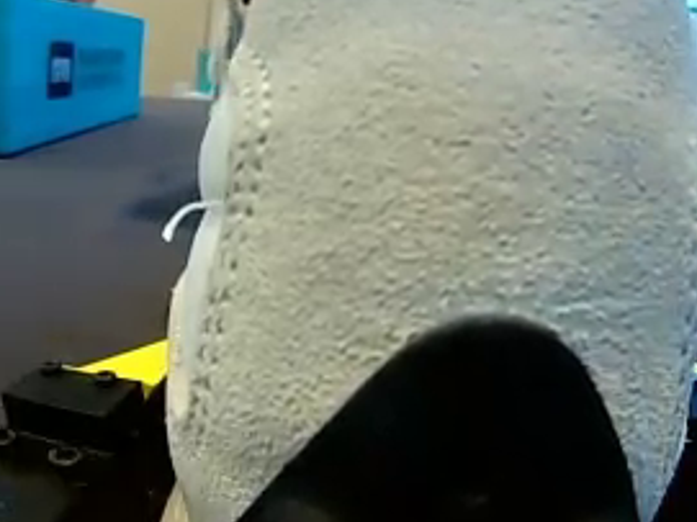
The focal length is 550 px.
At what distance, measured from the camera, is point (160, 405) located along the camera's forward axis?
8.4cm

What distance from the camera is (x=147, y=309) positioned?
201mm

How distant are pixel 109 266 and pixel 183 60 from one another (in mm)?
2334

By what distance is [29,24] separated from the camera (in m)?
0.386

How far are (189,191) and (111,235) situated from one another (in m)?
0.109

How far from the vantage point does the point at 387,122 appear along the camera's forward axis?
0.049m

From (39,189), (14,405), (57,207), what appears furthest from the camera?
(39,189)

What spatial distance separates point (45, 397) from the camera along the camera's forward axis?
7.1cm

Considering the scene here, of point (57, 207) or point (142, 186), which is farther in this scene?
point (142, 186)

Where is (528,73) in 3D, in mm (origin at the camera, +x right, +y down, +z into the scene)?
(17, -17, 47)

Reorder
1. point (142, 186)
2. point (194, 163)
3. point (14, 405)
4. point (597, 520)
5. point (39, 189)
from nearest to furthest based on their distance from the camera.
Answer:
point (597, 520), point (14, 405), point (39, 189), point (142, 186), point (194, 163)

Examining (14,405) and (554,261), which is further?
(14,405)

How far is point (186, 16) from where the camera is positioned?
2.219 meters

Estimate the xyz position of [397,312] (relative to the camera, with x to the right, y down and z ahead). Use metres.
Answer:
(0.004, 0.005, 0.050)

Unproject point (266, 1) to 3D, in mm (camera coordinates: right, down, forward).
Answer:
(-9, -27, 53)

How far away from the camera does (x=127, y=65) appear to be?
650 millimetres

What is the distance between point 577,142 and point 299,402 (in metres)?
0.037

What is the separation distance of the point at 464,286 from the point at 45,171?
0.412 metres

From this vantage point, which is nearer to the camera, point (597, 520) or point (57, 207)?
point (597, 520)

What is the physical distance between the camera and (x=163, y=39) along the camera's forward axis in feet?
7.429

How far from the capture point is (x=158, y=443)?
0.079 m

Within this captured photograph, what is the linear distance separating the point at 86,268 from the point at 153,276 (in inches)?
1.26

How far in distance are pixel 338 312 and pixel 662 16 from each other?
0.047m
